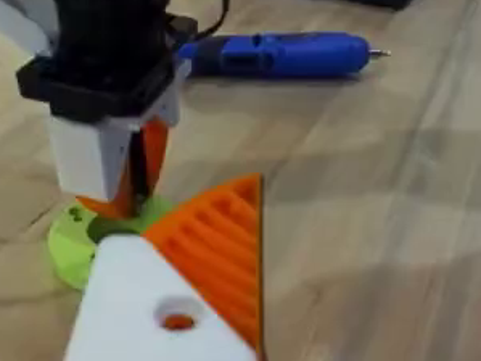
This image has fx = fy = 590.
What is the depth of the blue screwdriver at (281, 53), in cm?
60.3
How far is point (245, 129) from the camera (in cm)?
53.4
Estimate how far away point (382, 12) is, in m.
0.780
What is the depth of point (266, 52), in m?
0.589
